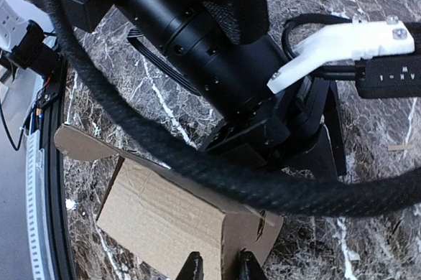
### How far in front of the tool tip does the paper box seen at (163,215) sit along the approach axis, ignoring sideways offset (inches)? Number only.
1.8

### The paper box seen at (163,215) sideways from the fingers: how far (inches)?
left: 1.4

